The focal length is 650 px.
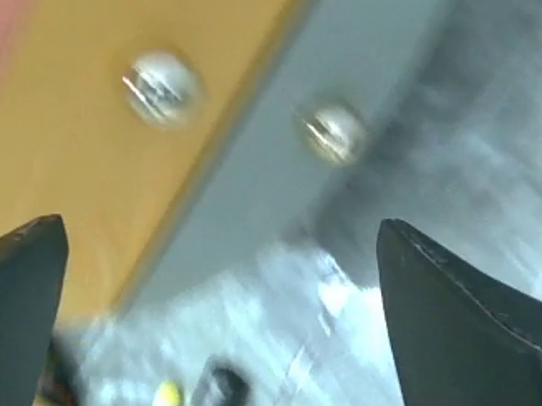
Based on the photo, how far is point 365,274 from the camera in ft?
0.96

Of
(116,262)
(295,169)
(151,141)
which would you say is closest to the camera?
(151,141)

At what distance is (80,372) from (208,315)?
13.3cm

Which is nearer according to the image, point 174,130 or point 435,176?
point 174,130

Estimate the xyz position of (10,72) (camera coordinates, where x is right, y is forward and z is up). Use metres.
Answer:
(-0.065, 0.159, 0.033)

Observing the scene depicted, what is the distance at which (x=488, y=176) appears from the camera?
0.26 metres

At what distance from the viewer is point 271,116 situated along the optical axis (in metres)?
0.22

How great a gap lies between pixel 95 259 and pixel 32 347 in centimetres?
9.7

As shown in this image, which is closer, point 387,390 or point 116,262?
point 116,262

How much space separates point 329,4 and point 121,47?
2.72 inches

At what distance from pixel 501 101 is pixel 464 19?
0.126 feet

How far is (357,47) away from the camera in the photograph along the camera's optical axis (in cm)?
22.4

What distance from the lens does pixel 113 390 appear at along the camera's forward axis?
413 millimetres

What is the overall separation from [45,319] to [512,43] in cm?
20.0

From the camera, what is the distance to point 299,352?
316 millimetres

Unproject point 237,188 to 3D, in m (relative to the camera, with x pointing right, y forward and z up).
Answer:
(-0.012, 0.239, 0.006)

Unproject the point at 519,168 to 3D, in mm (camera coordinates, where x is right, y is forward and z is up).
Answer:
(93, 248, 13)

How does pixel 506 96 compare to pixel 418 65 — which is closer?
pixel 506 96

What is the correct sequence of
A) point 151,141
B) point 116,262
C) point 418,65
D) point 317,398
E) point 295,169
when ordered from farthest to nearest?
point 317,398, point 418,65, point 295,169, point 116,262, point 151,141

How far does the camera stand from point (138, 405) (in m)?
0.40

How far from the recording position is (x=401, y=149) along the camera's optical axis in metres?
0.28

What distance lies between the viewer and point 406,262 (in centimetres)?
12.4

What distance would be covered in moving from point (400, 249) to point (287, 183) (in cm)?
12.8
